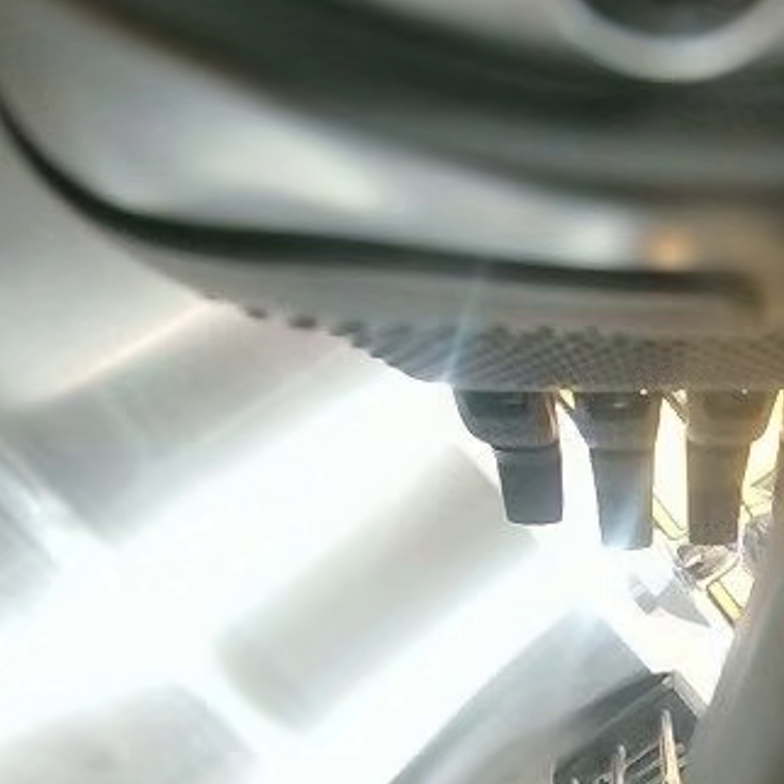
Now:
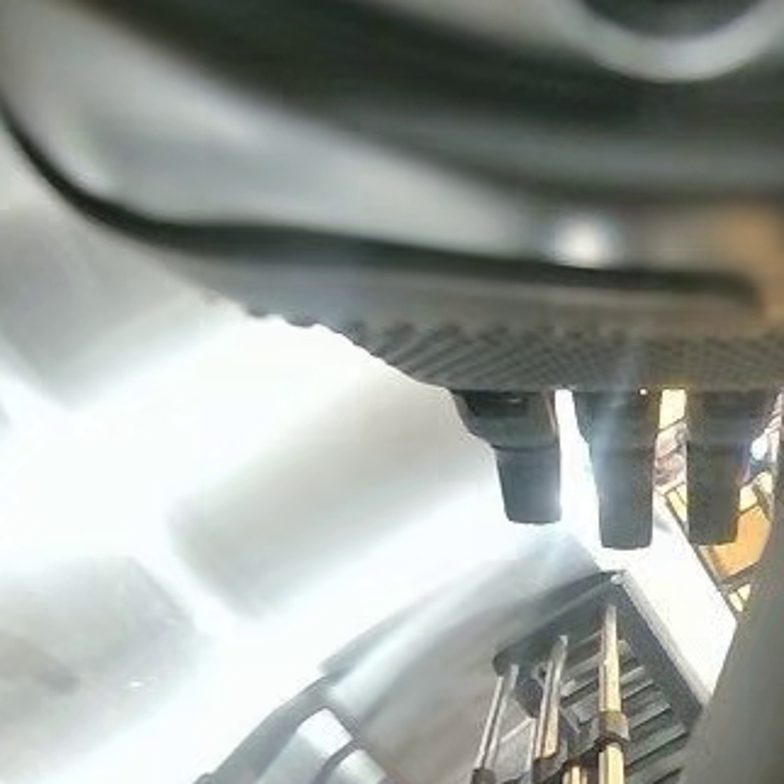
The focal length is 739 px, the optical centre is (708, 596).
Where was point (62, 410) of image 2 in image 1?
[111, 548]
